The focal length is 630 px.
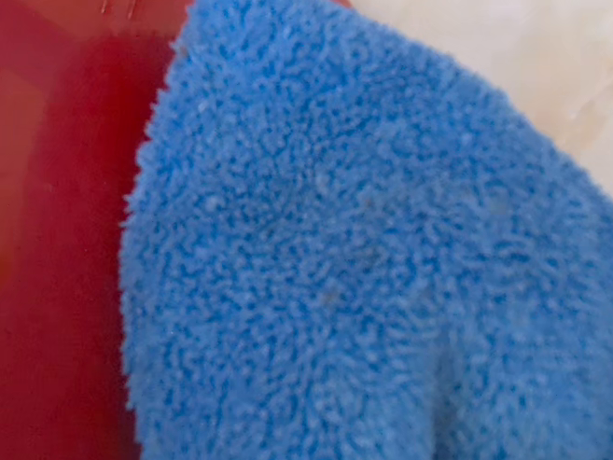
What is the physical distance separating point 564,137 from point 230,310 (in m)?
0.13

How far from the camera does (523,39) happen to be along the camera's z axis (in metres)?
0.19

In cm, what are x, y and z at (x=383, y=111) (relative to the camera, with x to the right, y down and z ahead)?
(1.0, -1.3, 8.2)

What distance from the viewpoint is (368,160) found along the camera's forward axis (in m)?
0.08

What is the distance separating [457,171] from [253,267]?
2.8 centimetres

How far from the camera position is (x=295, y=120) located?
0.08 metres

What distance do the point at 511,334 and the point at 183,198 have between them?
4.3 centimetres

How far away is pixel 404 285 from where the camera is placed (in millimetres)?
74

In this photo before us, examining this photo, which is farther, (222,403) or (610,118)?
(610,118)

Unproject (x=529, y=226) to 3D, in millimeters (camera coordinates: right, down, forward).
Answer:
(28, 0, 80)

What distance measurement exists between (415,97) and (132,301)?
43mm

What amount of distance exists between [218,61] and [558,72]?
12.9 cm

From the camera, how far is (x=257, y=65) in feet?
0.27

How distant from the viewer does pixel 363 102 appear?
82 mm

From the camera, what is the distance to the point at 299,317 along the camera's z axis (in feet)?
0.23

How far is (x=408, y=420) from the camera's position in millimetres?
67

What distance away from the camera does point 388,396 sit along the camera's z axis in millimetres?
67

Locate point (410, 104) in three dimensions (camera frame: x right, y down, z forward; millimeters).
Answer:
(13, -14, 83)
